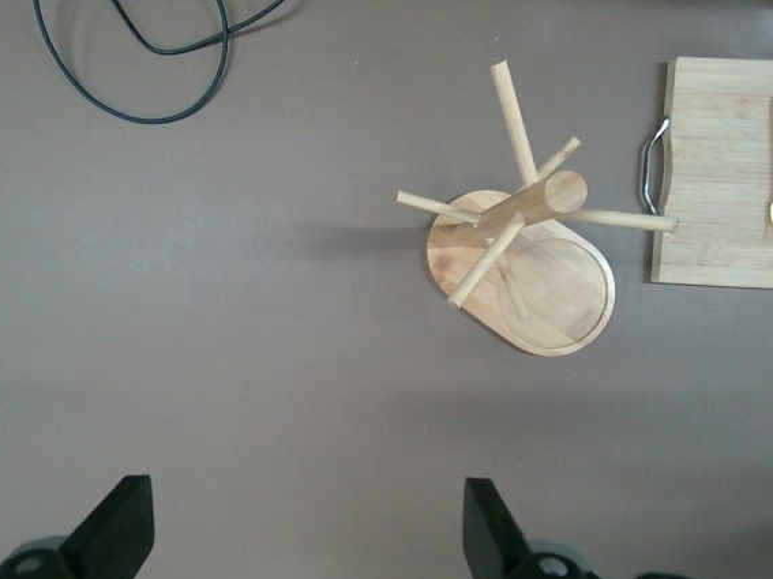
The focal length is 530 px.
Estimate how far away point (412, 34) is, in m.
0.578
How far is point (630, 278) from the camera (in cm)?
58.4
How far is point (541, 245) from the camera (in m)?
0.575
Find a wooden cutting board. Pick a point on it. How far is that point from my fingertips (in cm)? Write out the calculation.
Where the fingertips would meet: pixel (307, 509), depth: about 16.4 cm
Wooden cutting board: pixel (716, 188), depth: about 56.0 cm
Forward = object depth - fingertip depth = 56.0 - 16.4 = 39.6 cm
Right of the fingertips: about 41.2 cm
Down from the fingertips: about -19.2 cm
Straight-line distance = sqrt(forward^2 + right^2 + down^2) = sqrt(39.6^2 + 41.2^2 + (-19.2)^2) = 60.3 cm
